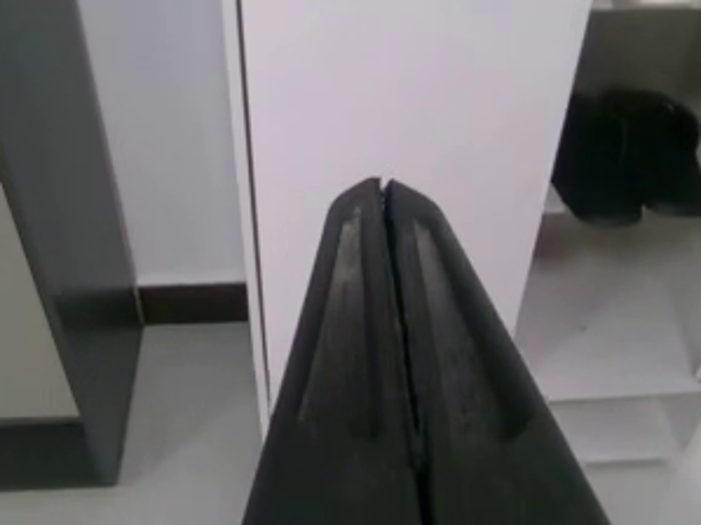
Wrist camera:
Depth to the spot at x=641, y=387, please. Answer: Approximately 82.6 cm.
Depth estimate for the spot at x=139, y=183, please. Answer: Approximately 90.5 cm.
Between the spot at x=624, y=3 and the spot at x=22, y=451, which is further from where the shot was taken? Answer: The spot at x=22, y=451.
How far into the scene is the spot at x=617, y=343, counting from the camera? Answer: Approximately 86.2 cm.
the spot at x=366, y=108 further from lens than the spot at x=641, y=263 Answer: No.
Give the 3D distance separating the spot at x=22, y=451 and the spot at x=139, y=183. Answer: Approximately 33.2 cm.
